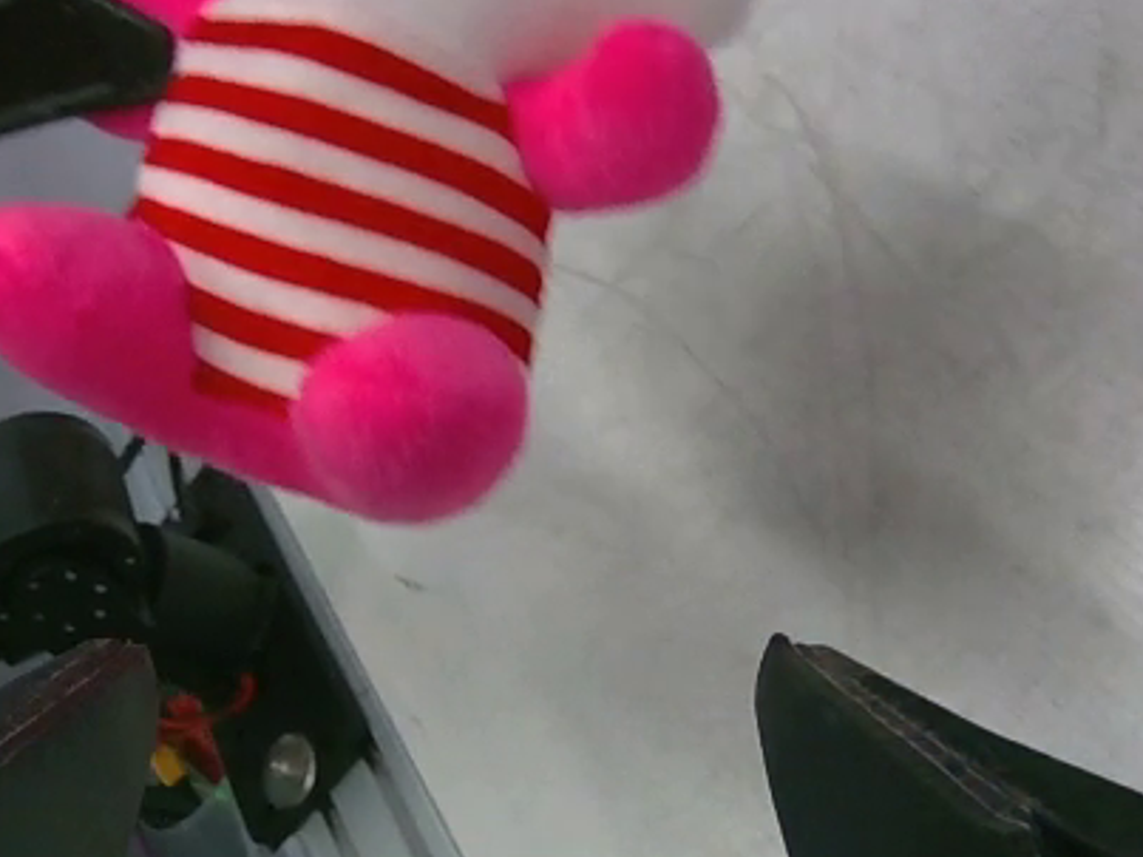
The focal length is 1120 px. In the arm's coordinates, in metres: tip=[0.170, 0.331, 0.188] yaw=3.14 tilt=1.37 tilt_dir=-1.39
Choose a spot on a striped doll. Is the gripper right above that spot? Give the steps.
Striped doll: pixel (307, 307)
Going straight down, the gripper lands at: (962, 824)
Error right in the picture: about -0.028 m
Error up in the picture: about 0.067 m
Picture right, in the arm's axes = (cos(yaw), sin(yaw)) = (cos(3.14), sin(3.14)) = (-1.000, 0.002)
Picture up, in the arm's axes = (-sin(yaw), cos(yaw)) = (-0.002, -1.000)
Move = error right * picture right + error up * picture up = -0.028 * (-1.000, 0.002) + 0.067 * (-0.002, -1.000) = (0.028, -0.067) m
New position = tip + move = (0.170, 0.331) + (0.028, -0.067) = (0.198, 0.264) m
Length of the move = sqrt(0.028^2 + (-0.067)^2) = 0.073 m
Lined up (within 0.02 m)? 0.073 >= 0.02, so no
